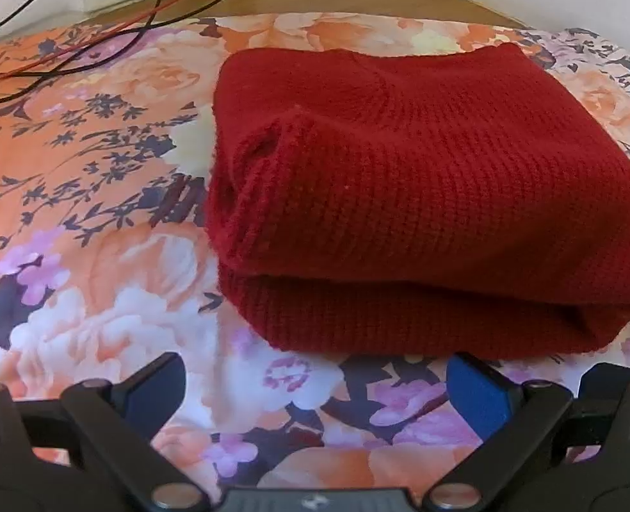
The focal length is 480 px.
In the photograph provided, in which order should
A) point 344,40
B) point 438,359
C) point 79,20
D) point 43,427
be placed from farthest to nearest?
point 79,20, point 344,40, point 438,359, point 43,427

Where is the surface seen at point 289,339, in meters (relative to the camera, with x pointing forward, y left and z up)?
(0.205, 0.011, -0.036)

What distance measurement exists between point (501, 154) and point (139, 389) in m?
0.154

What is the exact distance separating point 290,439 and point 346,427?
25 mm

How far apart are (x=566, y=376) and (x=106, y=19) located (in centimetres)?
57.9

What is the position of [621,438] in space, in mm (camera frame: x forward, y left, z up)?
(67, -54, -33)

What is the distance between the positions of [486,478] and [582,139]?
0.188m

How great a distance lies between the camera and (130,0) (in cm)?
50.9

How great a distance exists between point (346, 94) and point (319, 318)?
0.366 ft

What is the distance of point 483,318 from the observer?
0.668 feet

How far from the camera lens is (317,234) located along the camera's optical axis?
15.0 centimetres

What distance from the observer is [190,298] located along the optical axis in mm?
240

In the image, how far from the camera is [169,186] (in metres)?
0.289

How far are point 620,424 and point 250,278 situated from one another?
0.150 meters

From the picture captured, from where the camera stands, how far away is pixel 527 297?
0.194 meters

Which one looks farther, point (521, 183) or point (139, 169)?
point (139, 169)

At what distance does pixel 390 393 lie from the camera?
8.52 inches

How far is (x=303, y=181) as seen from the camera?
14.5cm

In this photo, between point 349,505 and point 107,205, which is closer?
point 349,505

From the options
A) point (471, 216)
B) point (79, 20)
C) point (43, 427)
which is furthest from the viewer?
point (79, 20)

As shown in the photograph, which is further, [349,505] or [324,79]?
[324,79]

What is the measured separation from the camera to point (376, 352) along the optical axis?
0.212 meters

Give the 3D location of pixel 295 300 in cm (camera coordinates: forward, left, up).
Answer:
(19.6, 0.8, -1.8)
